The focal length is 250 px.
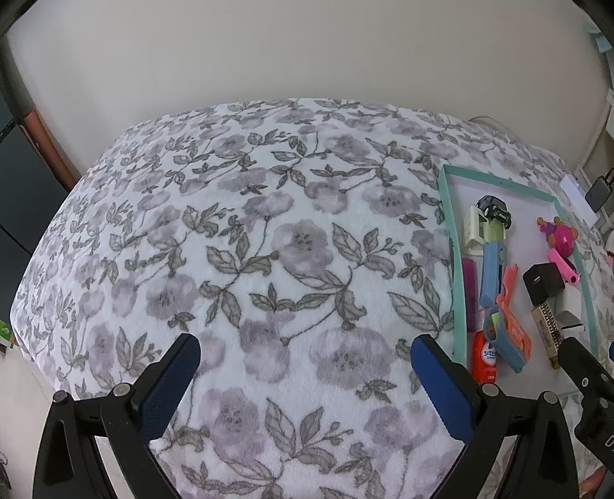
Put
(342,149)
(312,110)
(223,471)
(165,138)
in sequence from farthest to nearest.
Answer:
(165,138) → (312,110) → (342,149) → (223,471)

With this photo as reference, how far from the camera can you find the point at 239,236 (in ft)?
0.97

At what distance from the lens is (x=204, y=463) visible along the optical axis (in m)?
0.16

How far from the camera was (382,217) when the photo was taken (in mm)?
291

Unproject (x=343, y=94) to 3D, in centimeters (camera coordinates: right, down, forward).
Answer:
(8.1, -35.1, 48.9)

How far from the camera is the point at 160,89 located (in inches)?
21.15

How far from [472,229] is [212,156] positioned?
0.41 metres

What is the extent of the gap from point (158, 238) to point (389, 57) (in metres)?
0.54

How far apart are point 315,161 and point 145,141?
0.47m

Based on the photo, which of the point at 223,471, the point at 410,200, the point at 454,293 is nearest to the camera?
the point at 223,471

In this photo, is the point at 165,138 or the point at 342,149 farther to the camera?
the point at 165,138

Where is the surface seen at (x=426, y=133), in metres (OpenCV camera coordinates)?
(0.215, -0.213, 0.386)

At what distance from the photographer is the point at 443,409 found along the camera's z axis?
0.07 metres

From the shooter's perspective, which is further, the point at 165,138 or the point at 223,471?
the point at 165,138

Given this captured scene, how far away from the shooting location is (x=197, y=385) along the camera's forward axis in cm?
20.1

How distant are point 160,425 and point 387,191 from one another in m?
0.33

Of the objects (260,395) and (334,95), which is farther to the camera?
(334,95)

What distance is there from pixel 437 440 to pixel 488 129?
1.875 feet

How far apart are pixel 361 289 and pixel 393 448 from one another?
157 mm

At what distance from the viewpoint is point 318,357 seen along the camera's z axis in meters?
0.21

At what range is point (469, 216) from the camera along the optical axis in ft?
0.81

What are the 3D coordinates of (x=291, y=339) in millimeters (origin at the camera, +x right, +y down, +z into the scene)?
(-14, 83, 223)

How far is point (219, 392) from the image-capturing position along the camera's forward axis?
0.20 metres
